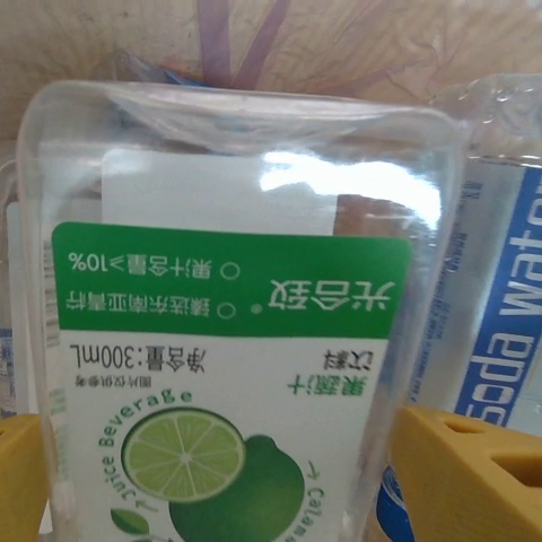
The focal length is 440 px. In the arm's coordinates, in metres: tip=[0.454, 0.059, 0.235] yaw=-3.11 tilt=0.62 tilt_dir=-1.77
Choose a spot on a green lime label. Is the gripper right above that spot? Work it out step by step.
Green lime label: pixel (220, 340)
Spot straight below the gripper: (219, 428)
Gap right in the image ≈ -0.004 m
Gap up in the image ≈ 0.019 m
Image right, in the arm's axes = (cos(yaw), sin(yaw)) = (cos(-3.11), sin(-3.11)) = (-1.000, -0.032)
Image up, in the arm's axes = (-sin(yaw), cos(yaw)) = (0.032, -1.000)
Move = gap right · image right + gap up · image up = -0.004 · (-1.000, -0.032) + 0.019 · (0.032, -1.000) = (0.005, -0.019) m
Target = tip + move = (0.454, 0.059) + (0.005, -0.019) = (0.459, 0.040) m
Length of the move = √(0.005² + (-0.019)²) = 0.01965 m
Lined up (within 0.02 m)? 0.01965 < 0.02, so yes
